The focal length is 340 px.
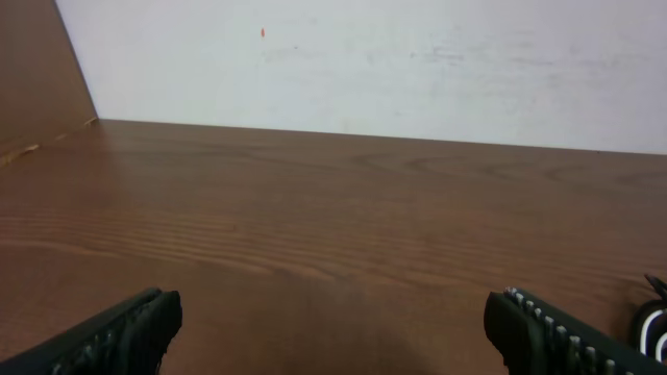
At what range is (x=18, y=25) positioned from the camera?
497mm

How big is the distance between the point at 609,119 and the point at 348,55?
0.44 m

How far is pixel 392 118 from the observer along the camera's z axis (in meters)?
0.59

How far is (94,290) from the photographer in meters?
0.30

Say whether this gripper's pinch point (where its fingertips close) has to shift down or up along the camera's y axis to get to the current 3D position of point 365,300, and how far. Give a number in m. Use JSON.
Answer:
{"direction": "down", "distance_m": 0.066}

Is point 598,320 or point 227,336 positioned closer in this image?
point 227,336

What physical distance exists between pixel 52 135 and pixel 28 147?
1.68 inches

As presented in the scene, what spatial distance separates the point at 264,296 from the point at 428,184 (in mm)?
275

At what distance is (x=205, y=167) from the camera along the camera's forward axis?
19.62 inches

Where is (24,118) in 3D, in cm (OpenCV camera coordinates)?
(-48.1, -10.8, 51.7)

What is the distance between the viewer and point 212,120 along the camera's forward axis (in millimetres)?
622

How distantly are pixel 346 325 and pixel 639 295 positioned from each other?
0.904ft

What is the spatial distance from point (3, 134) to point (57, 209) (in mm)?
209

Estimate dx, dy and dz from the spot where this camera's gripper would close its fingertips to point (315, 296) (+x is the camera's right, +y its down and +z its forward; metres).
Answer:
(-0.018, 0.063, 0.207)

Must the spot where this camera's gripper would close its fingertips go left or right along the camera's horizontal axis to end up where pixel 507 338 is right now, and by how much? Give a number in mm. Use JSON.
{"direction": "right", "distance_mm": 48}

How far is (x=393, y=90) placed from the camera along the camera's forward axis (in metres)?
0.56

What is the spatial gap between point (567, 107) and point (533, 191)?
0.19 meters

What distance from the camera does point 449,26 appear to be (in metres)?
0.51

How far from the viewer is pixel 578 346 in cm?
6.6

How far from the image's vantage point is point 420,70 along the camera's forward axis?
1.774 ft

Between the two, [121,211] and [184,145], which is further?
[184,145]

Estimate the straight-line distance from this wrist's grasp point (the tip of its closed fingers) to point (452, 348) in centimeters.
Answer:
21.2

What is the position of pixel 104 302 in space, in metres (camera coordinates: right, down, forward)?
(-0.200, 0.099, 0.290)

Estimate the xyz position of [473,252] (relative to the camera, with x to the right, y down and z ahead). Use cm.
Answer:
(14.5, 6.8, 35.6)

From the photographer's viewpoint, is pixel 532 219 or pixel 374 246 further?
pixel 532 219

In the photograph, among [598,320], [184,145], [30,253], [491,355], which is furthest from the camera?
[184,145]

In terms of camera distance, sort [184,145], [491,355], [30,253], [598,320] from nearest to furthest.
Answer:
[491,355], [598,320], [30,253], [184,145]
